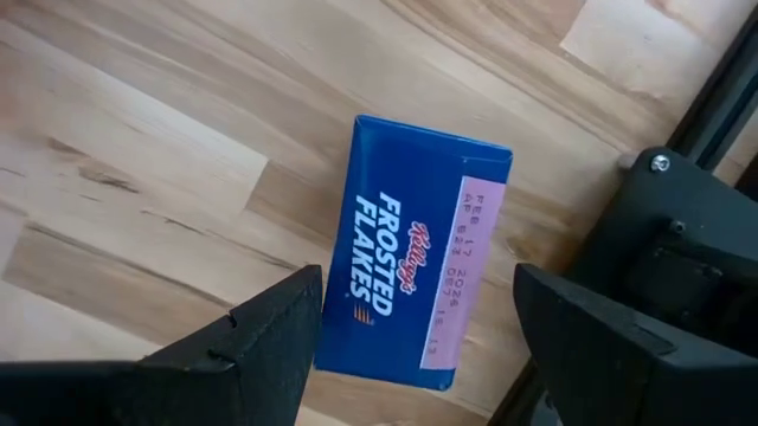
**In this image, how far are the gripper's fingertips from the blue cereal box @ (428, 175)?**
Around 0.030 m to the blue cereal box @ (428, 175).

